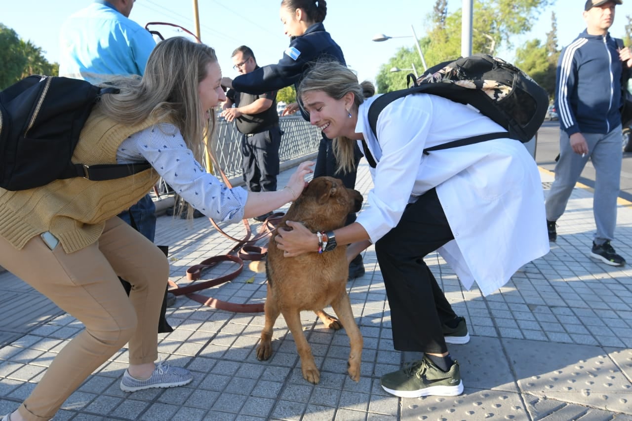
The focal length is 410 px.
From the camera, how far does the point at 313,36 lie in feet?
12.3

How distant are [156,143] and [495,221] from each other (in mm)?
1866

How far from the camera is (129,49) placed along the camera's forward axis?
2.85 meters

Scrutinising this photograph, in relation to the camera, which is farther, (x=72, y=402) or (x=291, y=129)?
(x=291, y=129)

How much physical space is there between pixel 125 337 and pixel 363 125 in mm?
1725

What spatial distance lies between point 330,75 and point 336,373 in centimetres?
191

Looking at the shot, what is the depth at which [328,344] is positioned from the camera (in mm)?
3086

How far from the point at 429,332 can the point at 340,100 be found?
1515 mm

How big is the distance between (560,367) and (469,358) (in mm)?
557

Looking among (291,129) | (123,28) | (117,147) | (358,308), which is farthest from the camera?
(291,129)

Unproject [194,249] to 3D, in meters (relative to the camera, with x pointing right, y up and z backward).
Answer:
(-1.62, -0.53, -5.50)

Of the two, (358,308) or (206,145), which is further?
(358,308)

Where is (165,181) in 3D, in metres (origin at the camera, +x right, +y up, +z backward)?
(-0.74, 0.14, -2.02)

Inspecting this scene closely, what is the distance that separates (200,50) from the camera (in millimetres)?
2029

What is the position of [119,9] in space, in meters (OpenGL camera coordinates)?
(-1.44, 1.48, -3.03)

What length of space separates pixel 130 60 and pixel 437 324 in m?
2.70

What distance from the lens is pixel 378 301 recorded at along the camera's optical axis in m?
3.78

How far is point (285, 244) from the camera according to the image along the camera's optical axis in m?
2.44

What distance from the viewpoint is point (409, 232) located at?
8.07 ft

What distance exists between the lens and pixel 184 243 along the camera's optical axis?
582cm

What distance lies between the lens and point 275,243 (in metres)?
2.71

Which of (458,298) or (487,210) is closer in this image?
(487,210)

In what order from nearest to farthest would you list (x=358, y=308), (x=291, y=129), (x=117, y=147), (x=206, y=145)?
(x=117, y=147) → (x=206, y=145) → (x=358, y=308) → (x=291, y=129)
